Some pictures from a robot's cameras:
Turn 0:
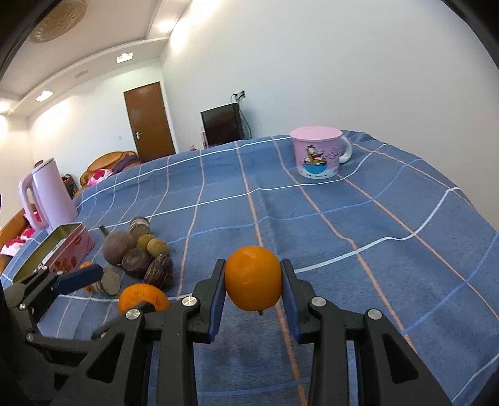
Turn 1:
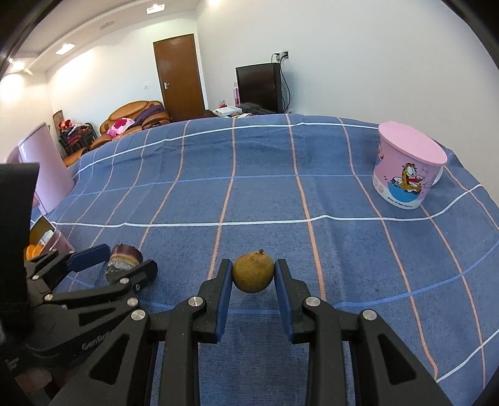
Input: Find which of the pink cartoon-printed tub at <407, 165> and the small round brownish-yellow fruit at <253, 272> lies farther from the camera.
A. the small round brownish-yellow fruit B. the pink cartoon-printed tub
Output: B
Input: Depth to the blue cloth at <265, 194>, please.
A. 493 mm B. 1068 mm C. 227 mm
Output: C
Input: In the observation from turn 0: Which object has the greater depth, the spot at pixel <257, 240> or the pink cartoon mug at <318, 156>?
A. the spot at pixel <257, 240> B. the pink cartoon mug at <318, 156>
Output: B
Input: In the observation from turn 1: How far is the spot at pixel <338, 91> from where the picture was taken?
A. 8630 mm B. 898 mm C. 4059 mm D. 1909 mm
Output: B
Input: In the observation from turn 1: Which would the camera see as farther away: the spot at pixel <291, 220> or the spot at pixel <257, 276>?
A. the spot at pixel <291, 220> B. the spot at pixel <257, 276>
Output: A
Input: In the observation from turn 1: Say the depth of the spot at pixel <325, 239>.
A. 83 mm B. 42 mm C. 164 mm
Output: C
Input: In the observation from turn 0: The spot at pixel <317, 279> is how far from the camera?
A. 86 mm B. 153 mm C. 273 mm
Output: B
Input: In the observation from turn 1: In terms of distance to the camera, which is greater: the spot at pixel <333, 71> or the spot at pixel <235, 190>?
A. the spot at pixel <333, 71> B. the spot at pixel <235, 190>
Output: A
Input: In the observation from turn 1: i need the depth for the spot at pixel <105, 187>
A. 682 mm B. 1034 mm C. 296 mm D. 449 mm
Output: C
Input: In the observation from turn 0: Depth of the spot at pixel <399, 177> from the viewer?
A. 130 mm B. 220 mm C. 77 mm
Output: B
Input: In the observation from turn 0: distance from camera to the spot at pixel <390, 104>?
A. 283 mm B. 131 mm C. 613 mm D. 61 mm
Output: C
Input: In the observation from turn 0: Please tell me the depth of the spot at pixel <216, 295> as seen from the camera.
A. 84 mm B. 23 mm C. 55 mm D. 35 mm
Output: A
